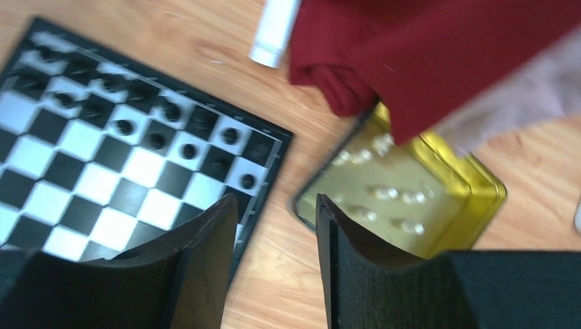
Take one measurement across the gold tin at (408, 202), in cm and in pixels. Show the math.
Physical size ≈ 17.2 cm
Edge pixels: (331, 157), (475, 242)
Size in pixels = √((475 - 331)² + (242 - 157)²) = 167 px
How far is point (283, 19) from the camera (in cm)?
31.9
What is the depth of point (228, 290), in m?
0.300
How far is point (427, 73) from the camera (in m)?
0.189
